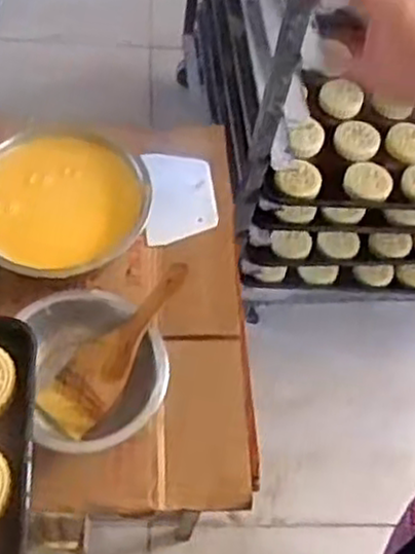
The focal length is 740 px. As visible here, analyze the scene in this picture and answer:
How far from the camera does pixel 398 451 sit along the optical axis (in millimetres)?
1450

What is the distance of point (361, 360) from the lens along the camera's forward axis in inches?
59.46

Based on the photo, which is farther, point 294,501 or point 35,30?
point 35,30

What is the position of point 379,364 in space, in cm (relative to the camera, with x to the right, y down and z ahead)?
(33.9, 16.7, 151.7)

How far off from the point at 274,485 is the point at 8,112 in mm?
1096

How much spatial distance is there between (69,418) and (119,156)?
0.35 metres

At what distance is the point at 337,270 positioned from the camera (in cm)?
133.6

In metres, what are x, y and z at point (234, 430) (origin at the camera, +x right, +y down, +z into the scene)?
(0.030, 0.169, 0.864)

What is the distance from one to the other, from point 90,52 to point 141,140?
927 mm

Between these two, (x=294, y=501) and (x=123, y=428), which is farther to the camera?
(x=294, y=501)

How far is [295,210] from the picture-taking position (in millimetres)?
1159

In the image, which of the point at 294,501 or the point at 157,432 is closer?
the point at 157,432

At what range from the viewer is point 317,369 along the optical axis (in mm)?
1494

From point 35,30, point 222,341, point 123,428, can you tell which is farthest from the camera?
point 35,30

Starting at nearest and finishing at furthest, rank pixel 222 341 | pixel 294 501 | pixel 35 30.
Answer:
pixel 222 341
pixel 294 501
pixel 35 30

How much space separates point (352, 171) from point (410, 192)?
3.92 inches

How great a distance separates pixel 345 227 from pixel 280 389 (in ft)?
1.25

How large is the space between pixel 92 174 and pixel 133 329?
9.38 inches

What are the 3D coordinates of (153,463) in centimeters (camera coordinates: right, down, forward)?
(-6.0, 19.9, 83.5)

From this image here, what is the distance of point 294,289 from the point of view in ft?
4.58

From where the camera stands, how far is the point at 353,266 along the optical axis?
1338mm

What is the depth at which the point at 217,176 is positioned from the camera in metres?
1.04

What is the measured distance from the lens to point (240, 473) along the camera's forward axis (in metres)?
0.84
